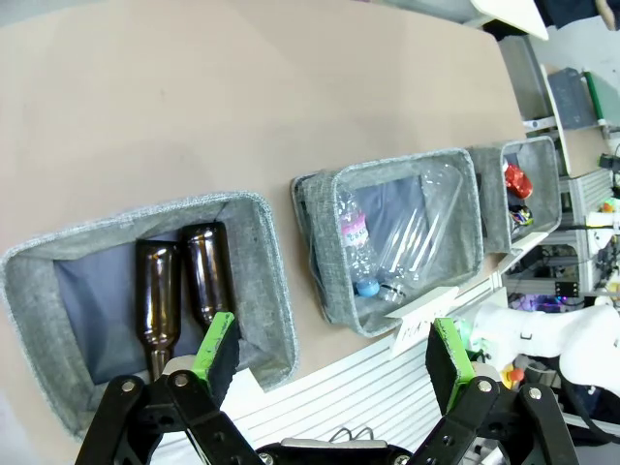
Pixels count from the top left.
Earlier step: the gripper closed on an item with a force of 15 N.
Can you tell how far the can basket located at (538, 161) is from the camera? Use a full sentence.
Seen from the camera, the can basket located at (538, 161) lies at a depth of 74 centimeters.
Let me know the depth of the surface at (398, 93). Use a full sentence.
Relative to the camera, the surface at (398, 93) sits at a depth of 59 centimeters.
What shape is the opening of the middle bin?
It is roughly rectangular with rounded corners.
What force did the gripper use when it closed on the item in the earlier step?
The gripper used a force of 15 N.
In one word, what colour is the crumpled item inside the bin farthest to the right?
Red
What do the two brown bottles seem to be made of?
Brown glass
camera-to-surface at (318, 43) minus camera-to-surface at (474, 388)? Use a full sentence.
The front-to-back separation from the surface at (474, 388) back to the surface at (318, 43) is 43 centimeters.
